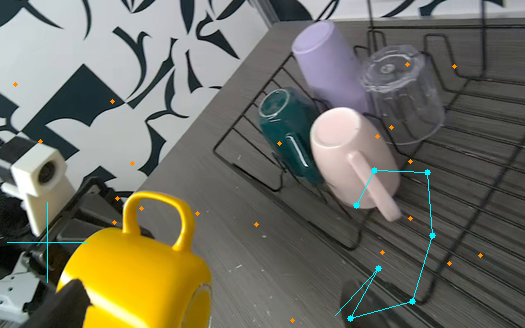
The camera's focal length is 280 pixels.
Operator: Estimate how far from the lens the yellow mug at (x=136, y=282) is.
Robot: 183 millimetres
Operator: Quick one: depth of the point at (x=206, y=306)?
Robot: 225 millimetres
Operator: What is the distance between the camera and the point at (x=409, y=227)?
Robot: 357 millimetres
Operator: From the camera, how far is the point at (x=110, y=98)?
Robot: 657 millimetres
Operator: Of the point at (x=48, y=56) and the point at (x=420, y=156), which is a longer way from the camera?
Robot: the point at (x=48, y=56)
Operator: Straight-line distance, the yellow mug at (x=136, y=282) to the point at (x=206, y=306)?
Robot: 65 millimetres
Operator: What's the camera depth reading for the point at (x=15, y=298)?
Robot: 385 millimetres
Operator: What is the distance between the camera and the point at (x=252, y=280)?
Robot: 423 millimetres
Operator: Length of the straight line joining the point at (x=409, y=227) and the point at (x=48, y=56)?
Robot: 729 millimetres
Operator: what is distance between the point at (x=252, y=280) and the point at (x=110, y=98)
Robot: 541 millimetres
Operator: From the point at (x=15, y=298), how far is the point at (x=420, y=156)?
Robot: 601 millimetres
